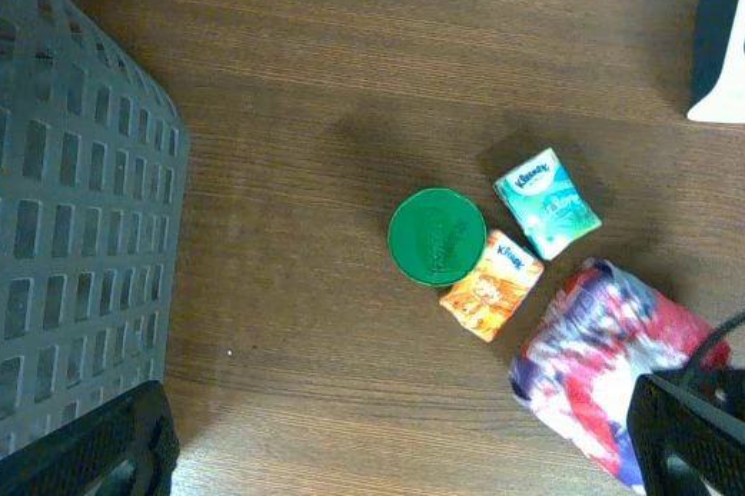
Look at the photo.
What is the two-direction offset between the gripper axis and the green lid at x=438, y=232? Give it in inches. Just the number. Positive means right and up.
+0.9, -2.3
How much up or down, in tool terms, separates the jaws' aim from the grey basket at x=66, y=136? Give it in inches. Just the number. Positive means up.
+0.6
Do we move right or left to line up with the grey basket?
left
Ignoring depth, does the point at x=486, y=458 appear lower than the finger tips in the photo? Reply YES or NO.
YES
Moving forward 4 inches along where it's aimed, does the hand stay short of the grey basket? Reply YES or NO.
YES
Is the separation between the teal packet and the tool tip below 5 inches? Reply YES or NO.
NO
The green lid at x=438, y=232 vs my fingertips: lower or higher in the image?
higher
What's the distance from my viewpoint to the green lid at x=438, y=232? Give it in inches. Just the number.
12.2
